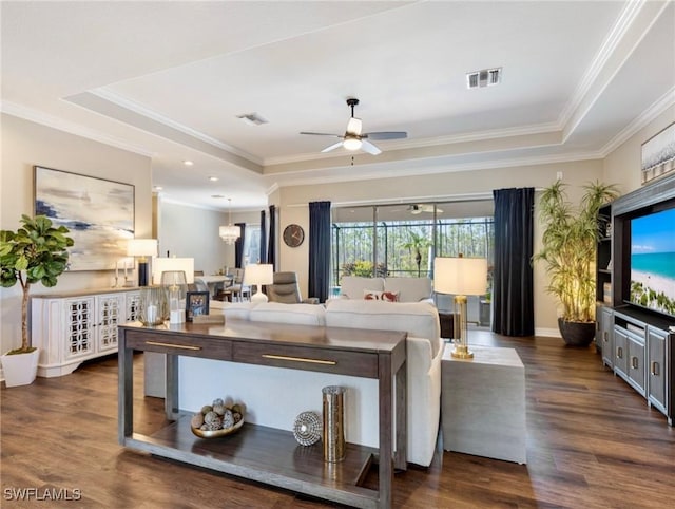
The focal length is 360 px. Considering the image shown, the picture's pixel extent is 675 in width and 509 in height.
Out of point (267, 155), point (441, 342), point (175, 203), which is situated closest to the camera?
point (441, 342)

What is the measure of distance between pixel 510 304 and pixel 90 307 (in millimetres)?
5715

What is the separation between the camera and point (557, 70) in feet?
11.0

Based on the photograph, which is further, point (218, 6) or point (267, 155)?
point (267, 155)

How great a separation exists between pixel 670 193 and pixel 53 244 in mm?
5493

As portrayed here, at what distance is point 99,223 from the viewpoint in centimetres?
449

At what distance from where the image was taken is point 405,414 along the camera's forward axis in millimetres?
2053

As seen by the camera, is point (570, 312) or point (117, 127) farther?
point (570, 312)

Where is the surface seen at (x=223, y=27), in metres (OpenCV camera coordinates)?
(-0.74, -1.47, 2.31)

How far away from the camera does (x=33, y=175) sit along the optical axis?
3830 mm

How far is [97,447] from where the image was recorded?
7.68 feet

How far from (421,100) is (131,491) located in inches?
165

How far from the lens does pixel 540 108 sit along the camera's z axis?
4230mm

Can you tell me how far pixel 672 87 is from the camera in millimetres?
3188

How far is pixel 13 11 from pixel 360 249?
5.55 metres

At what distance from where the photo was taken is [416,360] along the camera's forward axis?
80.7 inches

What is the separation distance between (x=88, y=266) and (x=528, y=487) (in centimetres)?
489

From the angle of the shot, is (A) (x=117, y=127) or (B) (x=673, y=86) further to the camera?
(A) (x=117, y=127)

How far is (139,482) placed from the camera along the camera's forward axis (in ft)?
6.51

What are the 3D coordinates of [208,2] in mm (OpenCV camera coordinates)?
(-756, -1471, 2082)

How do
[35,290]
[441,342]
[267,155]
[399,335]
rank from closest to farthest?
[399,335]
[441,342]
[35,290]
[267,155]

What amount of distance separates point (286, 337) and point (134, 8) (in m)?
2.16

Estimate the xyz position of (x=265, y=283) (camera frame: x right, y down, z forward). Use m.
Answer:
(-0.91, 0.37, 4.50)
